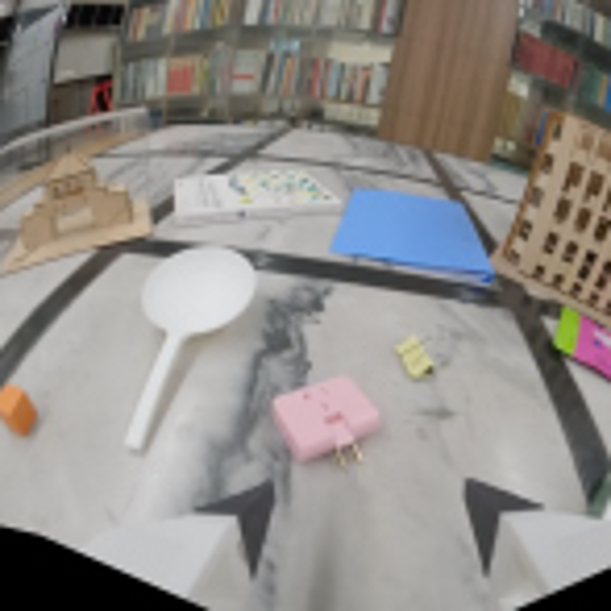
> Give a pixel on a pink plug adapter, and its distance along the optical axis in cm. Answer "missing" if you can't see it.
(326, 413), 24 cm
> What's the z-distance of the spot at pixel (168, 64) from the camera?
191 cm
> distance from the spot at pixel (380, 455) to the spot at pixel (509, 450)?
11 cm
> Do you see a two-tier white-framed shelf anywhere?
No
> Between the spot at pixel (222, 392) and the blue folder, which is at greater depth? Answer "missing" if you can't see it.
The blue folder
